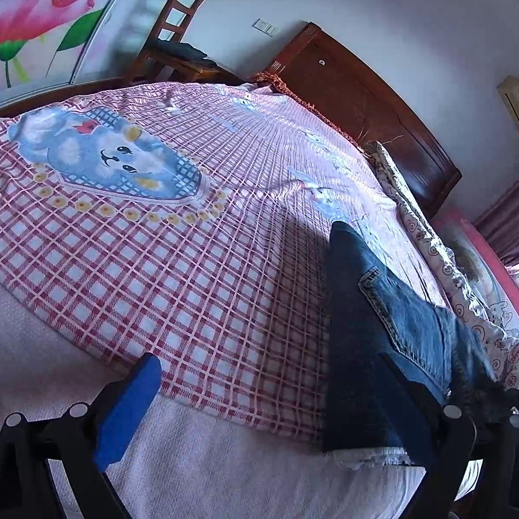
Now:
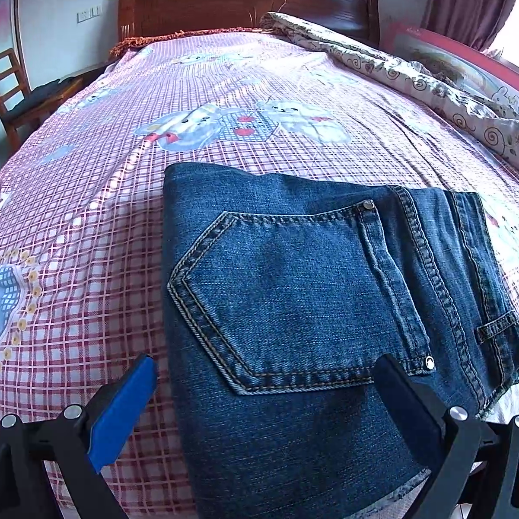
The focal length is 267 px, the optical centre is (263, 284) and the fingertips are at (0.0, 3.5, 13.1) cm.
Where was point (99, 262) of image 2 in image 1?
[278, 236]
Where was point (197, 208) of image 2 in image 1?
[366, 258]
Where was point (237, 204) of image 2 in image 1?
[379, 269]
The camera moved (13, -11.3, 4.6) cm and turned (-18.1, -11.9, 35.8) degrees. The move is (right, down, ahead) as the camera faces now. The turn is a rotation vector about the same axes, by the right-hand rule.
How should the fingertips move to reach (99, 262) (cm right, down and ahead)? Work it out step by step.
Match in image 1: (278, 236)
Lens distortion: too large to triangulate
Depth ≈ 17.1 cm
Right of the camera ≈ -12.2 cm
Down from the camera ≈ -1.6 cm
Offset = (right, down, depth) − fingertips = (-12.2, -1.6, 17.1) − (0.0, 3.5, 13.1) = (-12.2, -5.1, 4.0) cm
Between the fingers? no
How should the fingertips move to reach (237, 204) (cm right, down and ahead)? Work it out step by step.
Match in image 1: (379, 269)
Lens distortion: too large to triangulate
Depth ≈ 15.9 cm
Right of the camera = (x − centre x) × depth ÷ focal length = (237 − 263) × 15.9 ÷ 267 = -1.5 cm
Down from the camera = (y − centre y) × depth ÷ focal length = (204 − 284) × 15.9 ÷ 267 = -4.8 cm
Offset = (right, down, depth) − fingertips = (-1.5, -4.8, 15.9) − (0.0, 3.5, 13.1) = (-1.5, -8.3, 2.8) cm
Between the fingers? no
